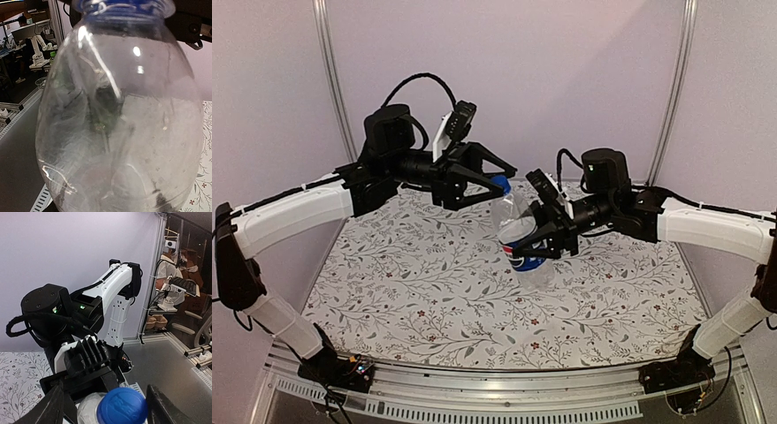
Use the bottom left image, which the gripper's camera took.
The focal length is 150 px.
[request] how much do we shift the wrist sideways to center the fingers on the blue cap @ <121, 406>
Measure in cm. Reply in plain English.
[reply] To be in line with the blue cap @ <121, 406>, the fingertips should slide 0.9 cm to the right.
